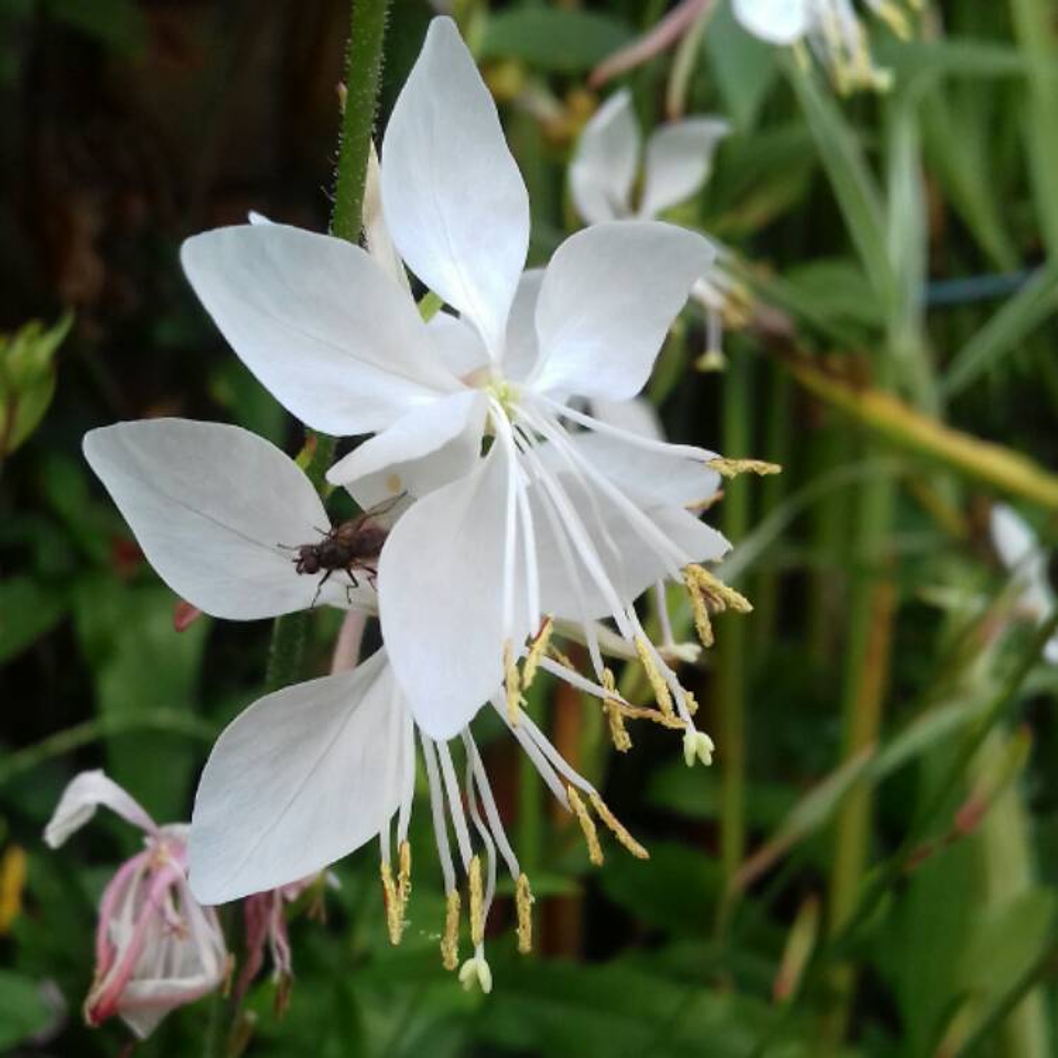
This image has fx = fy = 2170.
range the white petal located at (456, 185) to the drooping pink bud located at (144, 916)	2 inches
